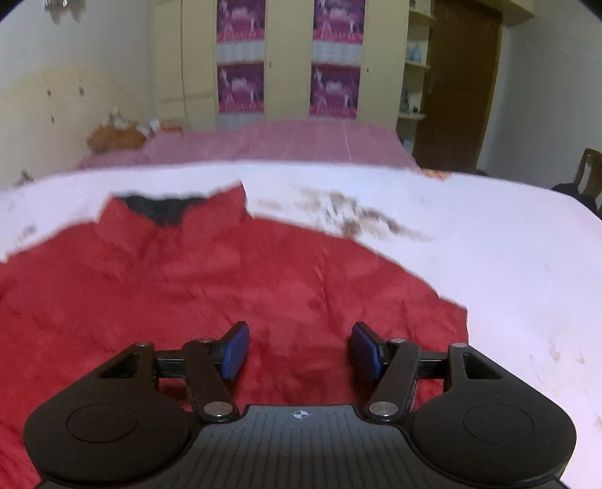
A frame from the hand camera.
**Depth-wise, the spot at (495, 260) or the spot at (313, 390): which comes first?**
the spot at (313, 390)

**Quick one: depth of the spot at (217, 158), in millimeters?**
1232 millimeters

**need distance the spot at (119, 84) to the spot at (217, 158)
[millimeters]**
1163 millimeters

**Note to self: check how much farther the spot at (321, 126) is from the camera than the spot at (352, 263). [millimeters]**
1384 millimeters

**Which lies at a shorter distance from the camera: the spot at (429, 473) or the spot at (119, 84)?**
the spot at (429, 473)

